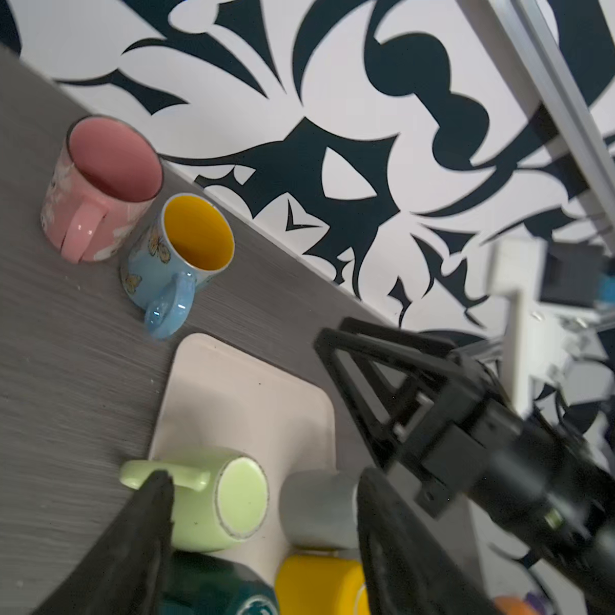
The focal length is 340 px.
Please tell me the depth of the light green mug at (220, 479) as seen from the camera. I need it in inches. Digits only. 10.7
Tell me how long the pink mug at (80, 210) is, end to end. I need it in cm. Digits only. 13.7
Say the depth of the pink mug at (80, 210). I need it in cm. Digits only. 27.7
